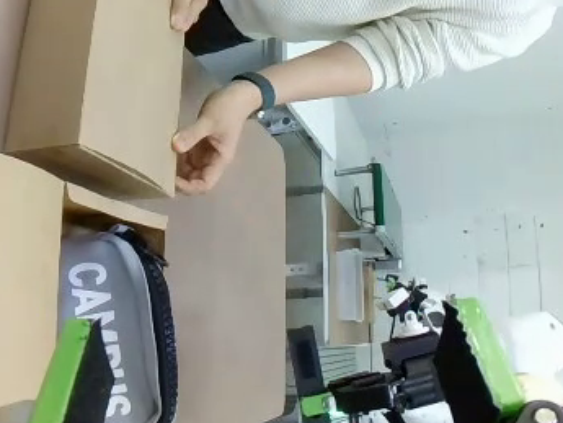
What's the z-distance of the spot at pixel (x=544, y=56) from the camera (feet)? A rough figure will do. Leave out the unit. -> 10
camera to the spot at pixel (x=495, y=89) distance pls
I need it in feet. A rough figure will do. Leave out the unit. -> 11
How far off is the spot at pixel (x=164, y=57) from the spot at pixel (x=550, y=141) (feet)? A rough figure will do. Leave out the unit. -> 11
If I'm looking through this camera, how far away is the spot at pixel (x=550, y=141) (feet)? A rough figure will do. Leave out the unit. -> 12
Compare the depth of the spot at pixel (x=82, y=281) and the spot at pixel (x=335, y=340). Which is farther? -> spot at pixel (x=335, y=340)
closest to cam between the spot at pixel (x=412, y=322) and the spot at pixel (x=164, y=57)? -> spot at pixel (x=164, y=57)
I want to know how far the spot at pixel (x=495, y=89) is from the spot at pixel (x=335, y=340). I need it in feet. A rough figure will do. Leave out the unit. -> 7
